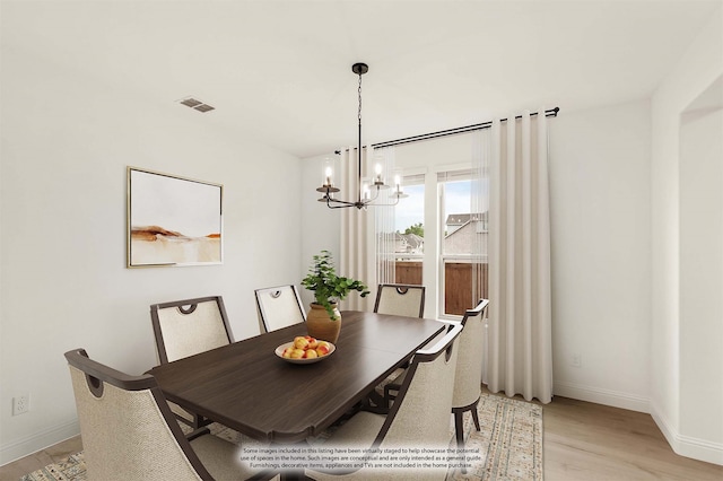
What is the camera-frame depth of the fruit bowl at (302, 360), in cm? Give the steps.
Edge pixels: (274, 352), (335, 350)
Physical size parallel to the image plane ~ 30.7 cm
Size in pixels = sqrt((335 - 274)**2 + (352 - 350)**2) = 61 px
Focal length ~ 340 px
Depth = focal length * physical size / size in pixels = 340 * 30.7 / 61 = 171.1 cm
